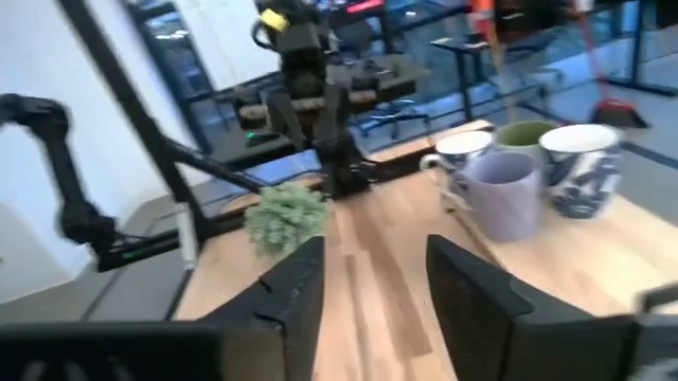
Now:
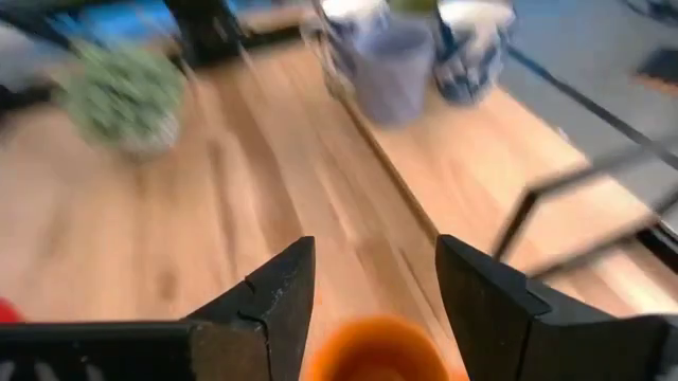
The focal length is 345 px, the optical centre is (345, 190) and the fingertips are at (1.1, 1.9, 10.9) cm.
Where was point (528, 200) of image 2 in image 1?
[646, 304]
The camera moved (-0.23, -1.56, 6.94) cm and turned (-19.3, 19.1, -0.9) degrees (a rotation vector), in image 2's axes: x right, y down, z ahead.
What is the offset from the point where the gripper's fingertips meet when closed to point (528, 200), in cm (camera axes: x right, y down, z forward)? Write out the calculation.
Same point in image 1: (646, 304)
Lens distortion: small
With the camera's turn undone = (646, 304) rotated by (19.3, -19.1, 0.9) degrees = (475, 177)
Disparity in x = 475 − 528 = -53 px
Pixels from centre = 475 − 345 = 130 px
Depth = (focal length × move right − pixels from centre × move ahead) / disparity = (345 × (-0.23) − 130 × 6.94) / (-53) = (-79.35 − 902.2) / (-53) = -981.55 / (-53) = 18.5 cm
Right of the camera = (x − centre x) × depth / focal length = (528 − 345) × 18.5 / 345 = 9.8 cm
Down from the camera = (y − centre y) × depth / focal length = (200 − 190) × 18.5 / 345 = 0.5 cm
Offset = (right, down, depth) − fingertips = (9.8, 0.5, 18.5) − (1.1, 1.9, 10.9) = (8.7, -1.4, 7.6) cm
Between the fingers? no
